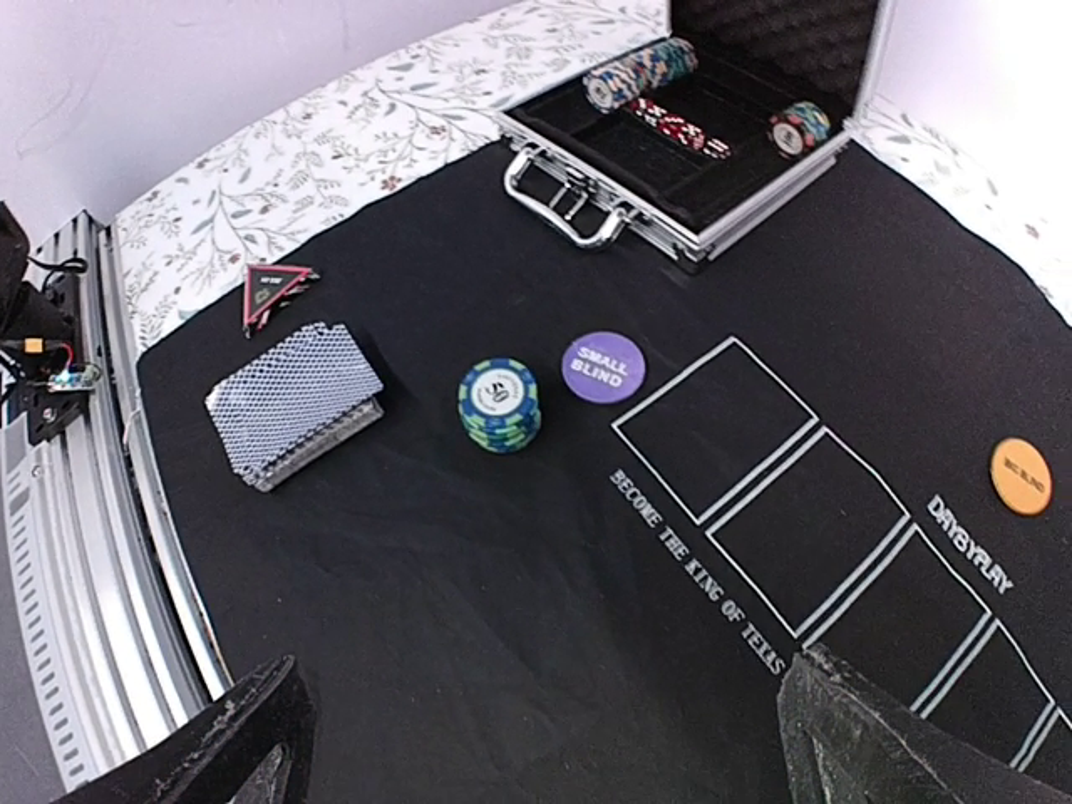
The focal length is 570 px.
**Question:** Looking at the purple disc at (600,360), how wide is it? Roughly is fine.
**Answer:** Around 5cm.

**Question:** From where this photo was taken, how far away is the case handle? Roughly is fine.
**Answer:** Around 35cm.

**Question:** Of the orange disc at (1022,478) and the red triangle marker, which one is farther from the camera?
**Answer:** The red triangle marker.

